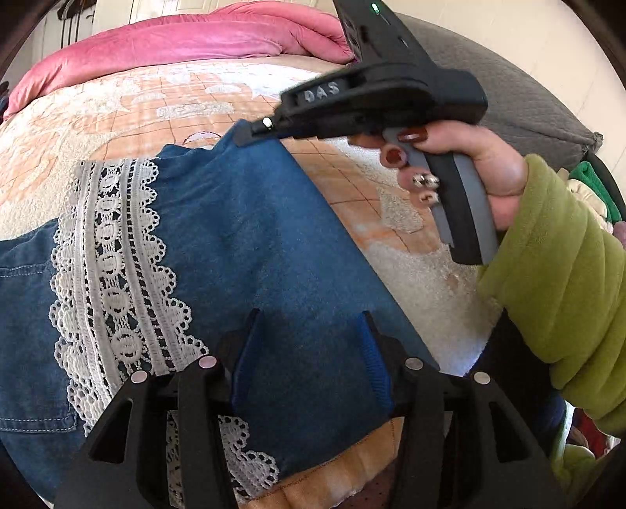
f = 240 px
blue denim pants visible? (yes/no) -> yes
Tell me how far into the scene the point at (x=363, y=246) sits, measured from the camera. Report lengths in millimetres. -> 172 millimeters
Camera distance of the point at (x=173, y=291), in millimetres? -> 100 millimeters
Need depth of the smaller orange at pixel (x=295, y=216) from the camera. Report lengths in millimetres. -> not in this picture
